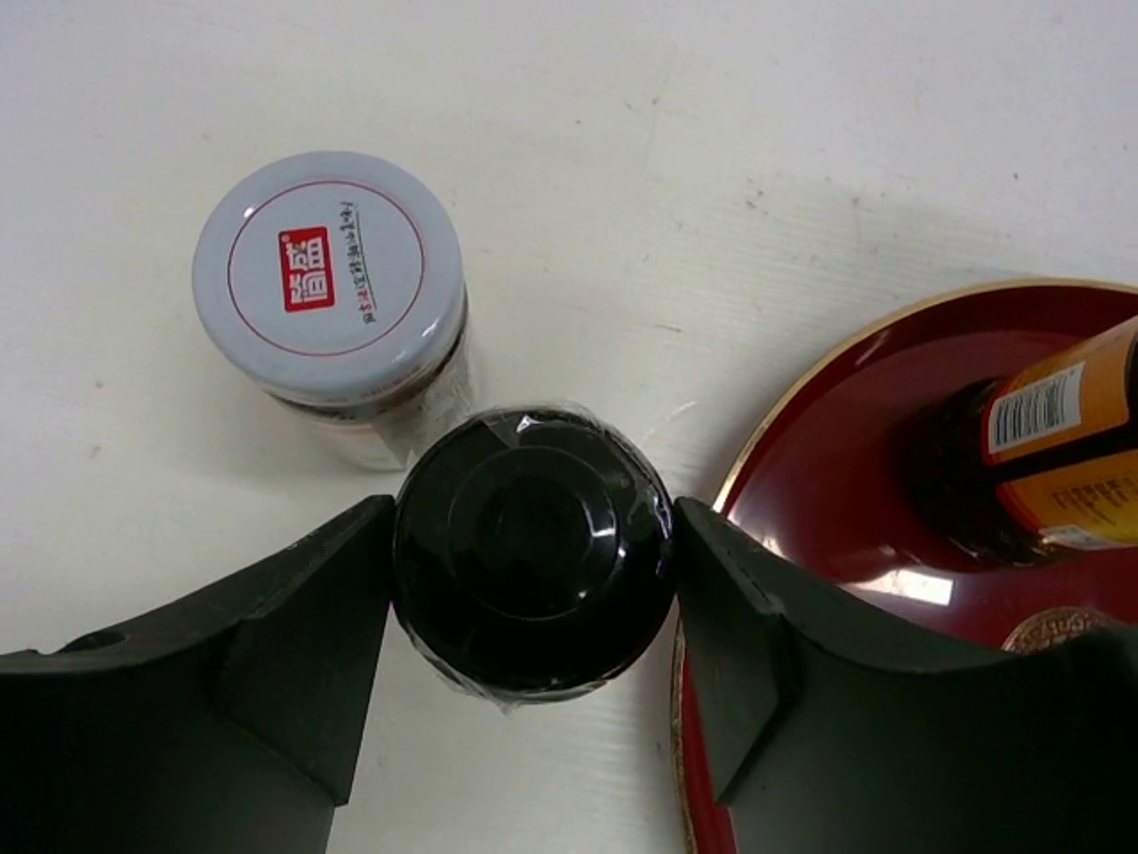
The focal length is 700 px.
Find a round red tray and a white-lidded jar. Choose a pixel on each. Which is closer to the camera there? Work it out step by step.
Round red tray: pixel (811, 490), depth ≈ 24.8 cm
White-lidded jar: pixel (329, 289), depth ≈ 15.7 cm
Depths: 15.7 < 24.8
Answer: white-lidded jar
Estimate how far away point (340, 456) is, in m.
0.243
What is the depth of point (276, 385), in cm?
15.3
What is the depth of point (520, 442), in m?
0.131
